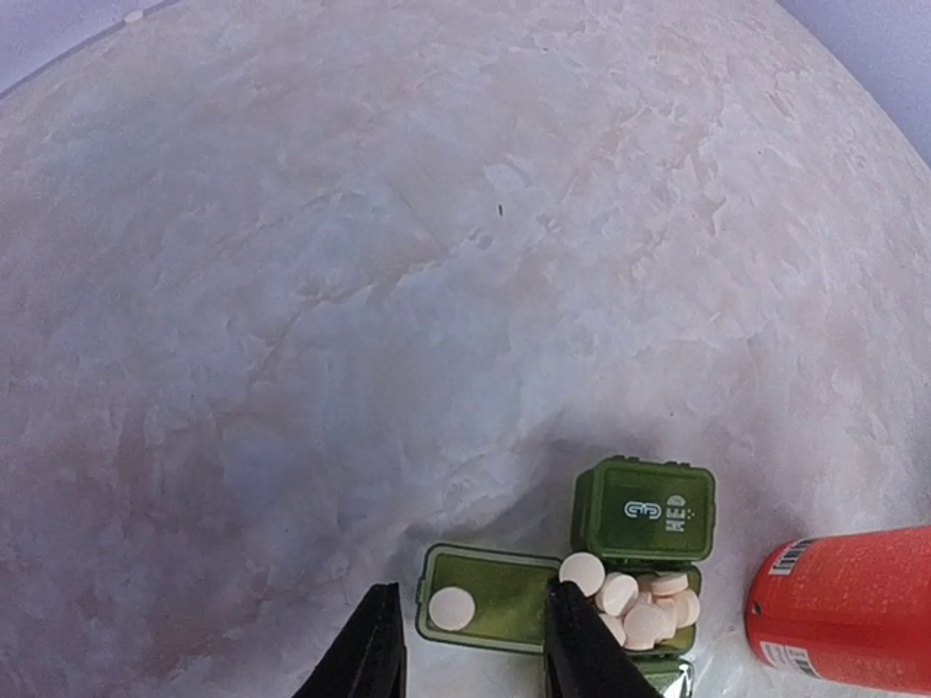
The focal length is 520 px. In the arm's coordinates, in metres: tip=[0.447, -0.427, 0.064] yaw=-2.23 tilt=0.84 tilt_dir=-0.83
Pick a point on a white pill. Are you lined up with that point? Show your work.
White pill: pixel (451, 610)
Where the gripper would land if lowered straight down: (446, 587)
Error right in the picture ≈ 0.001 m
Error up in the picture ≈ -0.006 m
Picture right, in the arm's axes = (cos(yaw), sin(yaw)) = (cos(-2.23), sin(-2.23)) = (-0.612, -0.790)
Picture up, in the arm's axes = (-sin(yaw), cos(yaw)) = (0.790, -0.612)
Move = error right × picture right + error up × picture up = 0.001 × (-0.612, -0.790) + (-0.006) × (0.790, -0.612) = (-0.005, 0.003) m
Target = tip + move = (0.447, -0.427) + (-0.005, 0.003) = (0.442, -0.424) m
Length of the move = √((-0.005)² + 0.003²) = 0.006 m
Lined up (within 0.02 m)? 0.006 < 0.02, so yes
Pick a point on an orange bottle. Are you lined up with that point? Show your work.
Orange bottle: pixel (838, 607)
Where the gripper would land if lowered straight down: (446, 587)
Error right in the picture ≈ 0.113 m
Error up in the picture ≈ -0.020 m
Picture right, in the arm's axes = (cos(yaw), sin(yaw)) = (cos(-2.23), sin(-2.23)) = (-0.612, -0.790)
Picture up, in the arm's axes = (-sin(yaw), cos(yaw)) = (0.790, -0.612)
Move = error right × picture right + error up × picture up = 0.113 × (-0.612, -0.790) + (-0.020) × (0.790, -0.612) = (-0.085, -0.077) m
Target = tip + move = (0.447, -0.427) + (-0.085, -0.077) = (0.362, -0.504) m
Length of the move = √((-0.085)² + (-0.077)²) = 0.115 m
Lined up (within 0.02 m)? 0.115 ≥ 0.02, so no
